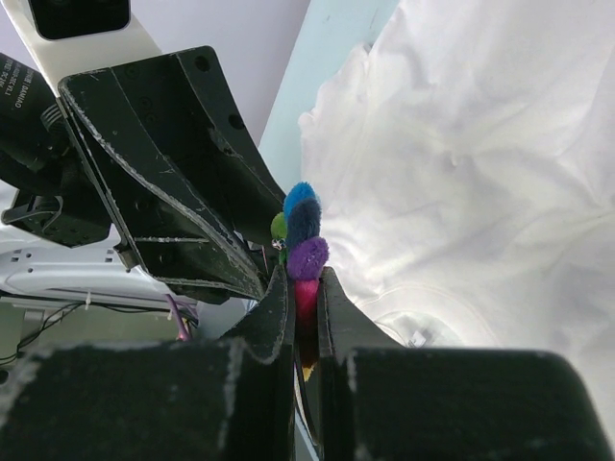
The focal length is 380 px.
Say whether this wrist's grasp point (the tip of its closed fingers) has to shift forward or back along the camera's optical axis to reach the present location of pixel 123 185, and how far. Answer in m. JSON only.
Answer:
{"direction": "forward", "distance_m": 0.027}

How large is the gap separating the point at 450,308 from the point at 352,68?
0.315 m

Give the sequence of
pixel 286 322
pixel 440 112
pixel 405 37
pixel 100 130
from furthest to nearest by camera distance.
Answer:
pixel 405 37 → pixel 440 112 → pixel 100 130 → pixel 286 322

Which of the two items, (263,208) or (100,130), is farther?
(263,208)

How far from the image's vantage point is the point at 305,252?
11.3 centimetres

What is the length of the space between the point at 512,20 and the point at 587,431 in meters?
0.334

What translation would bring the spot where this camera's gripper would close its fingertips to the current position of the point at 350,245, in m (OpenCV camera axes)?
(0.042, -0.004, 0.250)

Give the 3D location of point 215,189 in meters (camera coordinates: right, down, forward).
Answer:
(-0.052, -0.024, 0.205)

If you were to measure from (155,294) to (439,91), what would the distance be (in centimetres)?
66.3

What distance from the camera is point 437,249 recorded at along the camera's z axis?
30.0cm

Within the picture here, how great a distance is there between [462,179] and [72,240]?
0.317m

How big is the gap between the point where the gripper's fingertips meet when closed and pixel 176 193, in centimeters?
6.6

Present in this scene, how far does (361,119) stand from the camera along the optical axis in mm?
427

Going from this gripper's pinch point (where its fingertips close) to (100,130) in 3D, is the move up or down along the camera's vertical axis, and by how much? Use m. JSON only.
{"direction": "up", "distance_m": 0.060}

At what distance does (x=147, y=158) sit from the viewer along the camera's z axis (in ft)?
0.528

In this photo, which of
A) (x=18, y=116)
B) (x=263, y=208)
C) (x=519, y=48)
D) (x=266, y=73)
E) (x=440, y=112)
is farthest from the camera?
(x=266, y=73)

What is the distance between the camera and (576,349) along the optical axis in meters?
0.203

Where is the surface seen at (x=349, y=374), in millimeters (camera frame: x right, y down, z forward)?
(3, 13, 35)

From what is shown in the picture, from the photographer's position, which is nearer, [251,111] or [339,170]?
[339,170]

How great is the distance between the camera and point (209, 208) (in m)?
0.159

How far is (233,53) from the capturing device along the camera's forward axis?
668mm

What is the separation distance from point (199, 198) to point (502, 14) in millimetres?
284

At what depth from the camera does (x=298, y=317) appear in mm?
99

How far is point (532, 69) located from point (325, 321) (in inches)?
10.40

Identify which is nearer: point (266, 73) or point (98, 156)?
point (98, 156)

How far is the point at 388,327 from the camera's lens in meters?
0.326

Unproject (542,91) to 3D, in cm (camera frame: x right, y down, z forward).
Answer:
(15.5, -9.5, 25.0)
